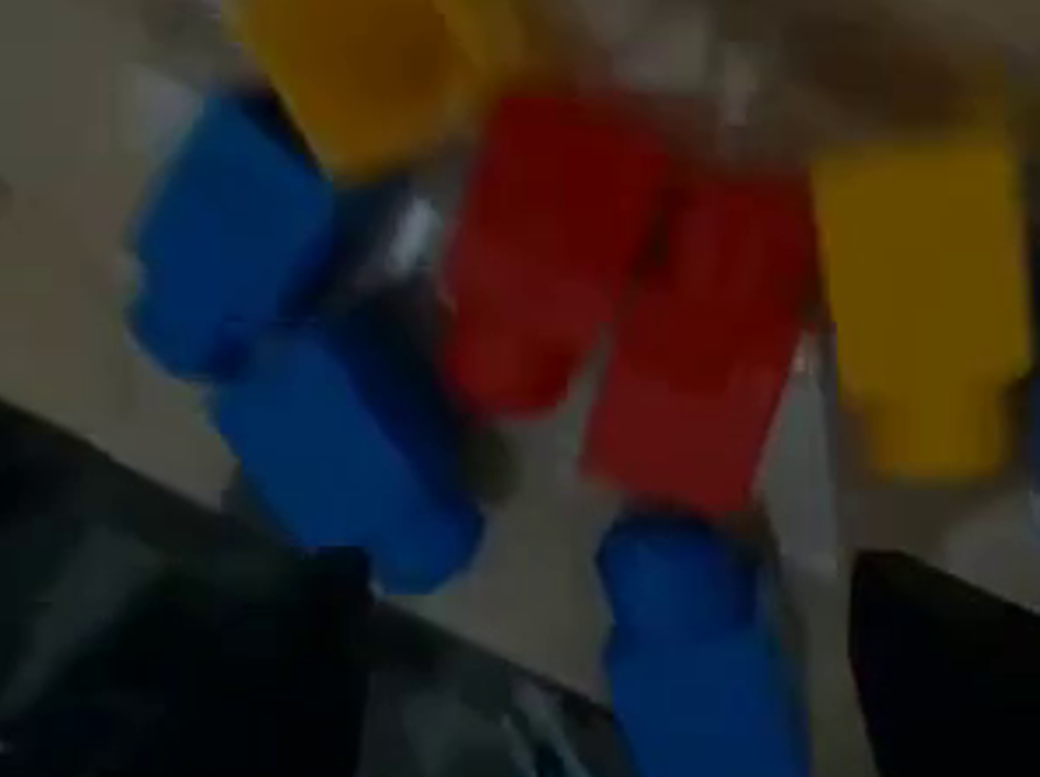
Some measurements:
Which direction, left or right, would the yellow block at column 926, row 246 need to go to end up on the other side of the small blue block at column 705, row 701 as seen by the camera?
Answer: left
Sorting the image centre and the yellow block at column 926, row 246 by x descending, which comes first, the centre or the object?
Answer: the object
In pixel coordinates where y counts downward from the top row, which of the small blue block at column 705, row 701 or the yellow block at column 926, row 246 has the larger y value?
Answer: the small blue block
